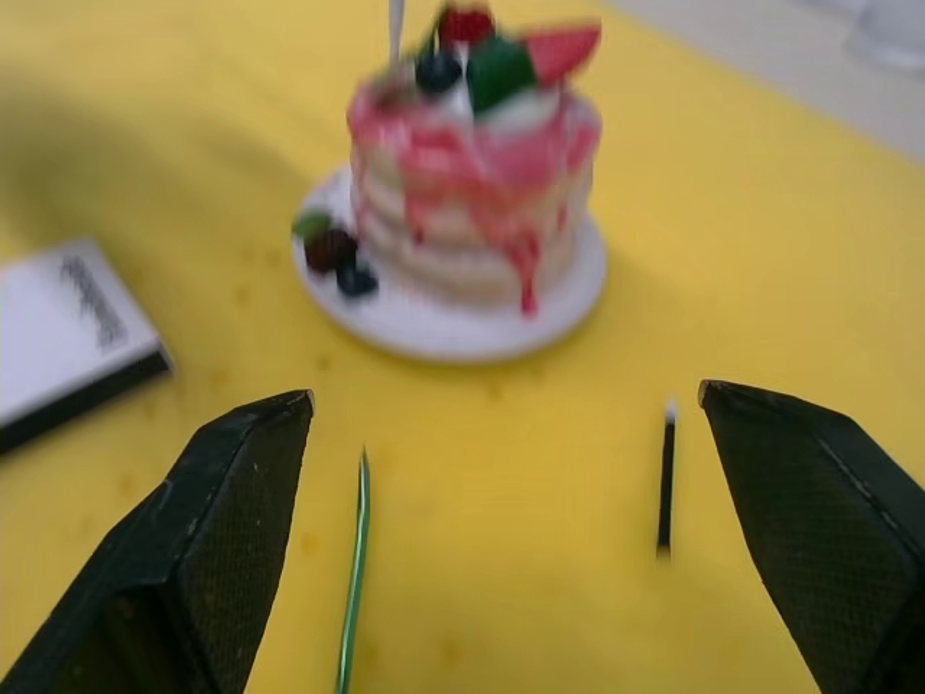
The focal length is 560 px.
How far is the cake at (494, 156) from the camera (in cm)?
17.9
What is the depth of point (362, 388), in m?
0.191
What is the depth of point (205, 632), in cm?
6.1
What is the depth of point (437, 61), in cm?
16.5
